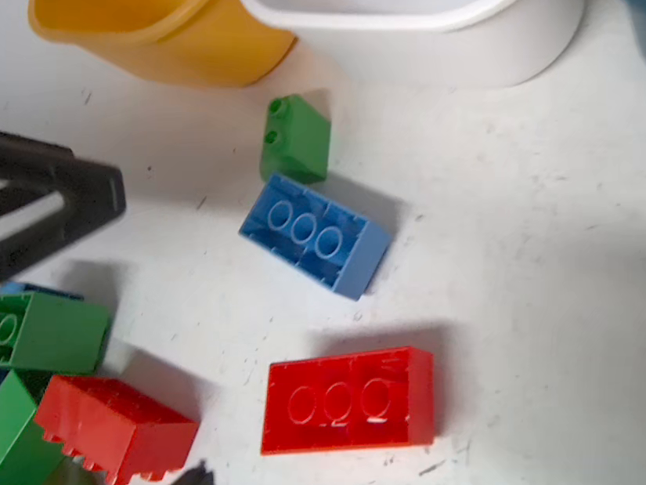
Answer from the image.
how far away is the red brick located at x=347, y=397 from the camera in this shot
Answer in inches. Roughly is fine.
approx. 8 inches
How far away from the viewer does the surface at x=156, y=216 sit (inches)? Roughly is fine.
approx. 14 inches
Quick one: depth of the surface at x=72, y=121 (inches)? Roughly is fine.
approx. 17 inches
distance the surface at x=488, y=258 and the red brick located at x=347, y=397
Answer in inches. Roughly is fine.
approx. 3 inches
